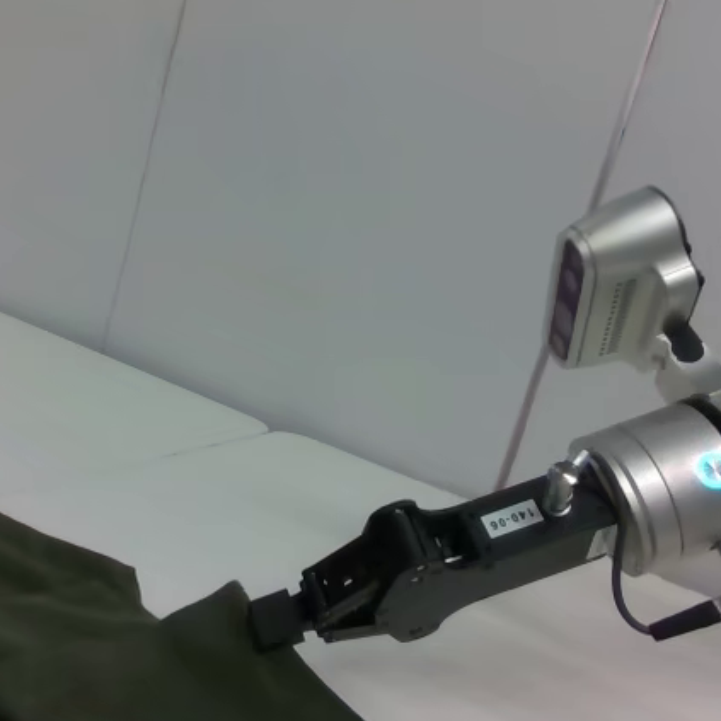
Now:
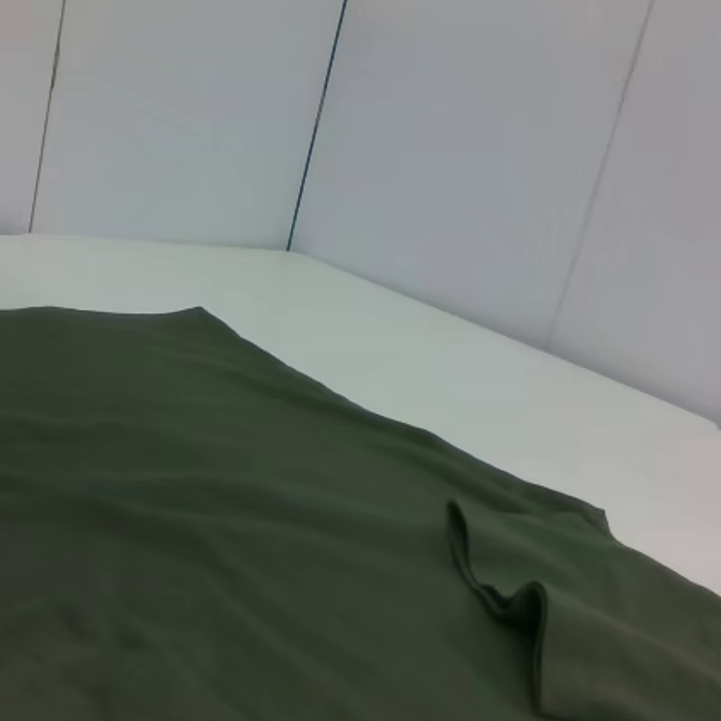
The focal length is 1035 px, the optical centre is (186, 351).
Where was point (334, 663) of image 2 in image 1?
out of view
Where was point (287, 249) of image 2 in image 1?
out of view
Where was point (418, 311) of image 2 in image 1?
out of view
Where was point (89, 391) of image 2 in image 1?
out of view
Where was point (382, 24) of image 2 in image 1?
out of view
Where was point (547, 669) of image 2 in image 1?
out of view
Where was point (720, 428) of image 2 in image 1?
[267, 428]
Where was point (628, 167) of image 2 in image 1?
[172, 156]
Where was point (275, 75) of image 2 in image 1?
out of view
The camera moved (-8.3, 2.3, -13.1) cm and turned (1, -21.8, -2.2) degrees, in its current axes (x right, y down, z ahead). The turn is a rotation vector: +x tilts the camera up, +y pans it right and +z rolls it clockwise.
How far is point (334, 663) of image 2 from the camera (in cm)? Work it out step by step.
In image 1: out of view, so can't triangulate
Estimated depth ≈ 40.8 cm
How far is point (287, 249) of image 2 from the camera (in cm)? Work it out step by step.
In image 1: out of view, so can't triangulate
Estimated depth ≈ 137.5 cm
